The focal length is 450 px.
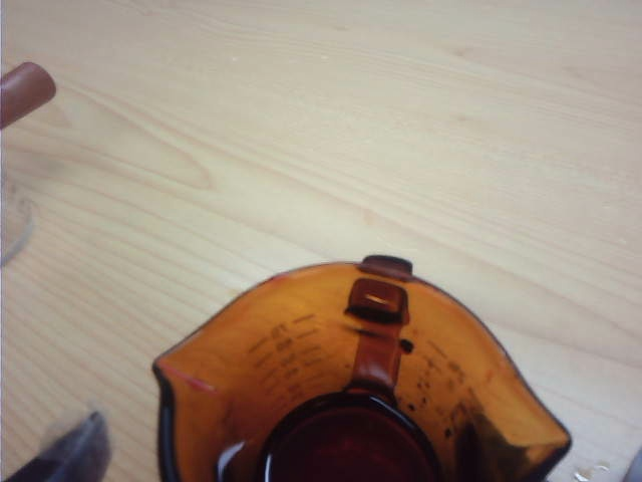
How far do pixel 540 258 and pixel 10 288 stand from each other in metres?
0.21

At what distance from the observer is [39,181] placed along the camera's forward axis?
22.7 cm

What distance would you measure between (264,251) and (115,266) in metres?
0.06

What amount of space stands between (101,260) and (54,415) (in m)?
0.07

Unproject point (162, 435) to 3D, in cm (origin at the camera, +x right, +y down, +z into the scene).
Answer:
(-2.6, 3.0, 7.1)

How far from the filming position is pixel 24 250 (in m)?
0.19

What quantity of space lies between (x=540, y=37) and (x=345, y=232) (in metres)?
0.23

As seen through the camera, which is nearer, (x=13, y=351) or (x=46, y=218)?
(x=13, y=351)

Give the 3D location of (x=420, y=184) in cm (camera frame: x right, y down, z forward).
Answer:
(4.3, -2.6, 21.1)

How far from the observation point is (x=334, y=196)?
0.683 feet

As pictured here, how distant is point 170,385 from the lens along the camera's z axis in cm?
7.9

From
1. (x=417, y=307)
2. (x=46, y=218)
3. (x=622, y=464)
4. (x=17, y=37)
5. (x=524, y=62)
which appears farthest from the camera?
(x=17, y=37)

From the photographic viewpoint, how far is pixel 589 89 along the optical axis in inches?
10.33

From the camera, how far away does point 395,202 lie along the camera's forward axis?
0.667ft

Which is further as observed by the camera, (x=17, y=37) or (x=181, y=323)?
(x=17, y=37)

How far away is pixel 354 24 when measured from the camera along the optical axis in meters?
0.35

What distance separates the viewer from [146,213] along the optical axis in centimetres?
20.6

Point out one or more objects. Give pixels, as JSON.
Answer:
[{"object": "cup", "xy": [302, 360]}]
